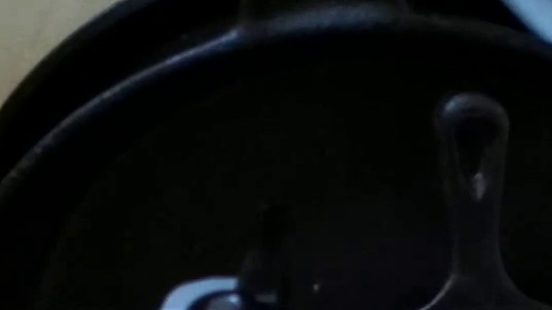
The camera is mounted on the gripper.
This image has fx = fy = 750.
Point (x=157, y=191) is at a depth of 23 cm.
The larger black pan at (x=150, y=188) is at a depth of 22 cm.
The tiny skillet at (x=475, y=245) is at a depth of 21 cm.
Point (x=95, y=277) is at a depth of 24 cm.
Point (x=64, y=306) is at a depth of 24 cm.
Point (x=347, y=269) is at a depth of 23 cm.
